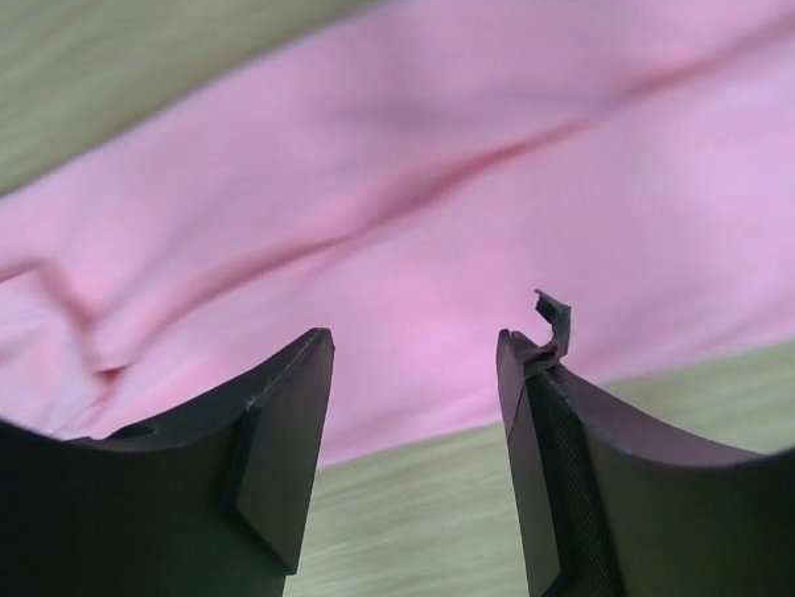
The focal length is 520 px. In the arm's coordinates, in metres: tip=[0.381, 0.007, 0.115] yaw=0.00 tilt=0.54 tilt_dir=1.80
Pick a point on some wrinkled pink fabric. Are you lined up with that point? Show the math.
Wrinkled pink fabric: pixel (609, 135)
Going straight down, the gripper lands at: (445, 245)
Offset right in the image ~ 0.068 m
Offset up in the image ~ 0.051 m
Image right, in the arm's axes = (cos(yaw), sin(yaw)) = (cos(0.00), sin(0.00)) = (1.000, 0.000)
Image up, in the arm's axes = (-sin(yaw), cos(yaw)) = (0.000, 1.000)
Move = offset right * image right + offset up * image up = 0.068 * (1.000, 0.000) + 0.051 * (0.000, 1.000) = (0.068, 0.051) m
Target = tip + move = (0.381, 0.007) + (0.068, 0.051) = (0.449, 0.058) m
Length of the move = sqrt(0.068**2 + 0.051**2) = 0.085 m
Lined up (within 0.02 m)? 0.085 >= 0.02, so no
